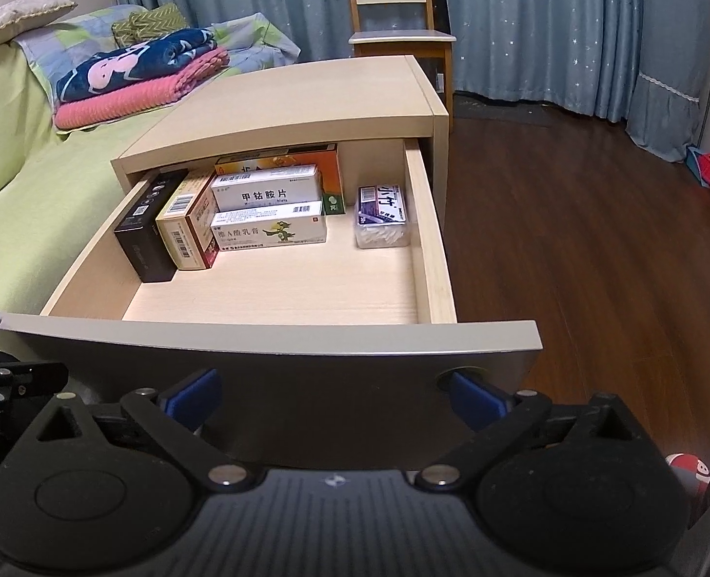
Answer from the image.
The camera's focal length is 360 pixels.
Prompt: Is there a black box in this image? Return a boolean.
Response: true

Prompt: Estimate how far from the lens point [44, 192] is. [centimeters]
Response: 47.2

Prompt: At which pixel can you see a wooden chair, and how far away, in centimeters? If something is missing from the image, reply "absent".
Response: [401, 33], 118.7cm

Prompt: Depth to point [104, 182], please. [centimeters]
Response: 50.3

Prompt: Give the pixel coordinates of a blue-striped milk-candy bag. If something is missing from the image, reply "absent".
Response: absent

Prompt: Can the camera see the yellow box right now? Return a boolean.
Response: true

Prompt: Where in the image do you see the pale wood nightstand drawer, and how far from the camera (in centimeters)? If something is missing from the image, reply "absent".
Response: [269, 336], 12.2cm

